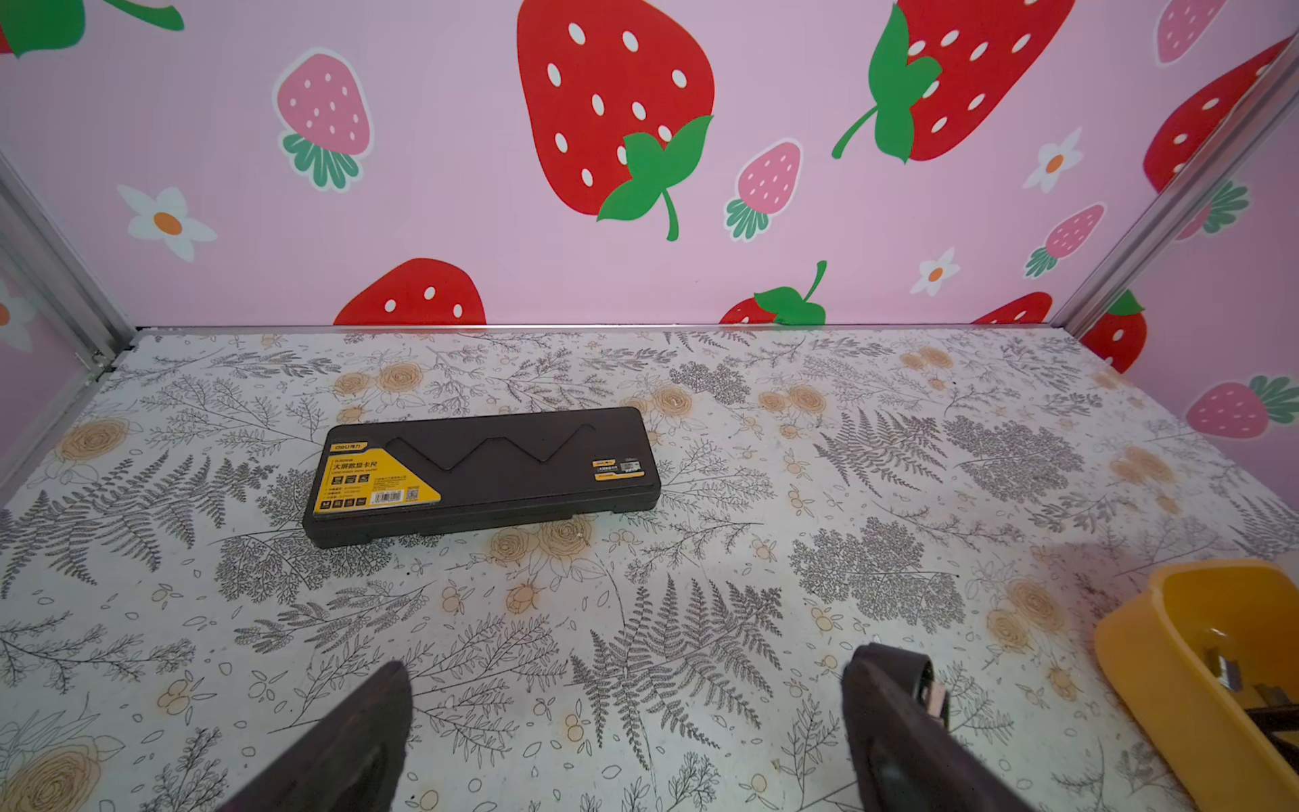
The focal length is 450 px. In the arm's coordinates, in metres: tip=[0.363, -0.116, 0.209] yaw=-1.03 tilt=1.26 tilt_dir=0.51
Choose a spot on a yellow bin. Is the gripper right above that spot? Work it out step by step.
Yellow bin: at (1152, 661)
Spot straight below the gripper: below the picture
Error right in the picture ≈ 0.347 m
Error up in the picture ≈ 0.071 m
Picture right, in the arm's axes = (cos(yaw), sin(yaw)) = (cos(-1.03), sin(-1.03)) = (0.515, -0.857)
Picture up, in the arm's axes = (-sin(yaw), cos(yaw)) = (0.857, 0.515)
Move = error right * picture right + error up * picture up = 0.347 * (0.515, -0.857) + 0.071 * (0.857, 0.515) = (0.240, -0.261) m
Goal = tip + move = (0.363, -0.116) + (0.240, -0.261) = (0.603, -0.377) m
Distance to move = sqrt(0.240^2 + (-0.261)^2) = 0.355 m
Lined up (within 0.02 m)? 0.355 >= 0.02, so no
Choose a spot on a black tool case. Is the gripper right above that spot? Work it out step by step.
Black tool case: at (453, 475)
Spot straight below the gripper: below the picture
Error right in the picture ≈ -0.112 m
Error up in the picture ≈ 0.186 m
Picture right, in the arm's axes = (cos(yaw), sin(yaw)) = (cos(-1.03), sin(-1.03)) = (0.515, -0.857)
Picture up, in the arm's axes = (-sin(yaw), cos(yaw)) = (0.857, 0.515)
Move = error right * picture right + error up * picture up = -0.112 * (0.515, -0.857) + 0.186 * (0.857, 0.515) = (0.102, 0.192) m
Goal = tip + move = (0.363, -0.116) + (0.102, 0.192) = (0.465, 0.076) m
Distance to move = sqrt(0.102^2 + 0.192^2) = 0.217 m
Lined up (within 0.02 m)? 0.217 >= 0.02, so no
